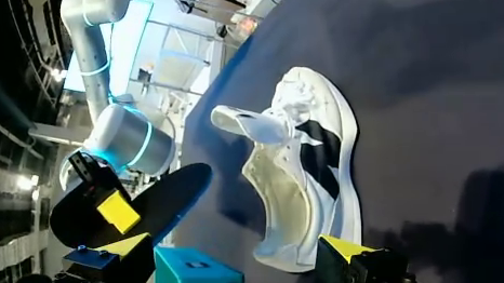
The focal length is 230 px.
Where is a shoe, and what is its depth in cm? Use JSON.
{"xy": [296, 167], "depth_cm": 22.9}
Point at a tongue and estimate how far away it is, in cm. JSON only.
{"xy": [261, 127], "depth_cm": 23.3}
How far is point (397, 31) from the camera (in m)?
0.210
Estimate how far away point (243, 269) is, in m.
0.443
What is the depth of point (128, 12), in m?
1.727
